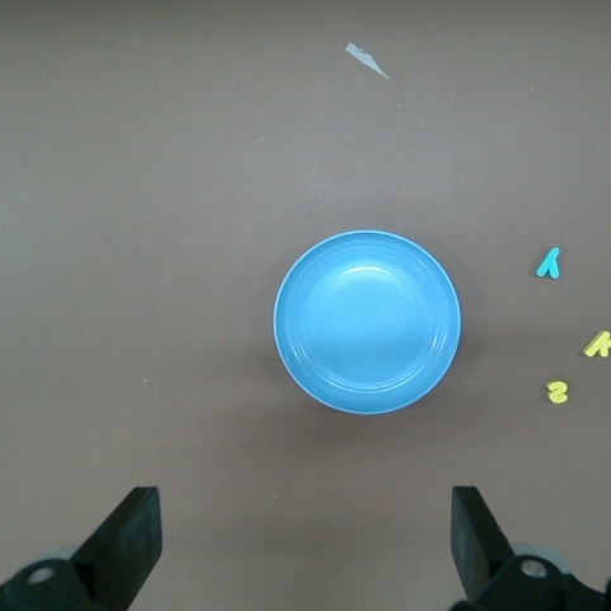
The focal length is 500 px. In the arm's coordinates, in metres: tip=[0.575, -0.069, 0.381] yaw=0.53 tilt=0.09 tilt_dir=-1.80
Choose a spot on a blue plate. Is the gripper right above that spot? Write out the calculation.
Blue plate: pixel (367, 318)
Where the gripper would land: (351, 313)
Gap right in the image ≈ 0.018 m
Gap up in the image ≈ -0.006 m
Image right, in the arm's axes = (cos(yaw), sin(yaw)) = (cos(0.53), sin(0.53)) = (0.863, 0.506)
Image up, in the arm's axes = (-sin(yaw), cos(yaw)) = (-0.506, 0.863)
Move = gap right · image right + gap up · image up = 0.018 · (0.863, 0.506) + (-0.006) · (-0.506, 0.863) = (0.019, 0.004) m
Goal = tip + move = (0.575, -0.069) + (0.019, 0.004) = (0.594, -0.065) m
Distance to move = √(0.019² + 0.004²) = 0.019 m
Lined up (within 0.02 m)? 0.019 < 0.02, so yes
